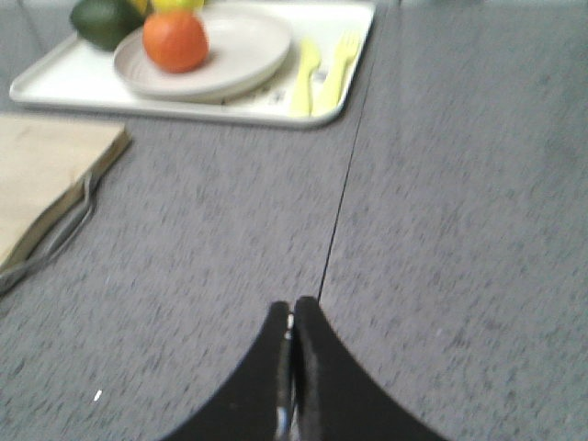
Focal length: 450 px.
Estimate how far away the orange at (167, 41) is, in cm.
47.8
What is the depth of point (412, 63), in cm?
51.1
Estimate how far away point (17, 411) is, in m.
0.254
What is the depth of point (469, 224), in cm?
32.7
